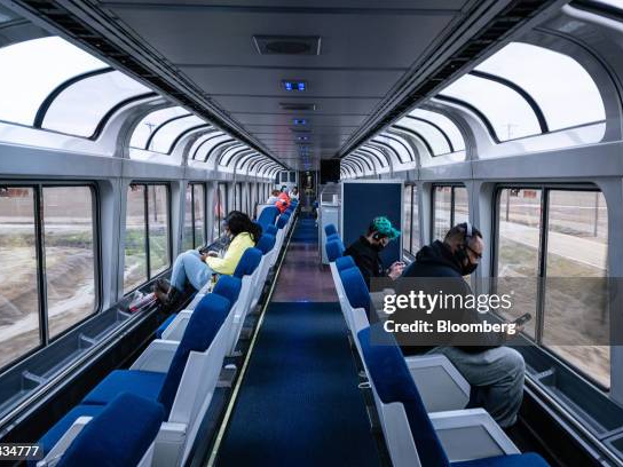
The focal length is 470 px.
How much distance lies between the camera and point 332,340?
565 cm

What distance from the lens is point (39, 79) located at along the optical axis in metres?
3.73

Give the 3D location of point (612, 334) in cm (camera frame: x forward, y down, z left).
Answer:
(299, 64, -189)

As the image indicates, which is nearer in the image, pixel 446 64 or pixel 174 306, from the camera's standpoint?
pixel 446 64

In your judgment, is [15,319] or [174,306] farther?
[174,306]

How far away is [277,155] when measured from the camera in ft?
44.9

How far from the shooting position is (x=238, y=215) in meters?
5.69

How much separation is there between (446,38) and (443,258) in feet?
4.55

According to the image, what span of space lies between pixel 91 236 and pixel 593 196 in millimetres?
4841

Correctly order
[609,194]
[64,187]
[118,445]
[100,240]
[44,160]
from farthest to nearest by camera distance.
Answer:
[100,240] > [64,187] > [44,160] > [609,194] > [118,445]

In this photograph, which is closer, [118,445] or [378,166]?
[118,445]

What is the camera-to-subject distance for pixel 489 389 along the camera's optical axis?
3.18m

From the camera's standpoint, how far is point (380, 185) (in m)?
7.59

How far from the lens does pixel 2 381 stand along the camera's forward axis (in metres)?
3.40

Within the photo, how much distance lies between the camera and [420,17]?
2292 mm

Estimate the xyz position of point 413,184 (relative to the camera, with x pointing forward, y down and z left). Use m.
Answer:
(8.81, -0.90, -1.90)

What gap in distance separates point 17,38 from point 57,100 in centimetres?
119

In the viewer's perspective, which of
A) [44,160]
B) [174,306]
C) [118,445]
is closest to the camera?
[118,445]

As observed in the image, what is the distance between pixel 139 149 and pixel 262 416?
4.34 m

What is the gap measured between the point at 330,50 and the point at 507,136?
2811 millimetres

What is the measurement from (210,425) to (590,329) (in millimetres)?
3076

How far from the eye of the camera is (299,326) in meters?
6.19

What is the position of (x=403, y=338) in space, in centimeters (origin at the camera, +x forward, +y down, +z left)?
(345, 76, -67)
